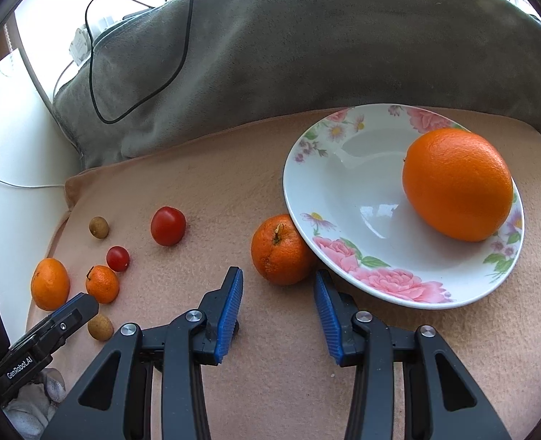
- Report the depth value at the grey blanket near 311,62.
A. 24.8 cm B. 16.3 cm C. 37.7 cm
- B
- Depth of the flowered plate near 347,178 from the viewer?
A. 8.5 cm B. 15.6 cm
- B
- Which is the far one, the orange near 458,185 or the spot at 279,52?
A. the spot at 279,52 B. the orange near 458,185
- A
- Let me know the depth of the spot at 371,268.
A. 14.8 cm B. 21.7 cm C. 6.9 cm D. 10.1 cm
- D
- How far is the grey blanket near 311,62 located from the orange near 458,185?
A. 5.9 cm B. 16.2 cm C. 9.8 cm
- B
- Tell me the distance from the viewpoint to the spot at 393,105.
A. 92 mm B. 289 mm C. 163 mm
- C
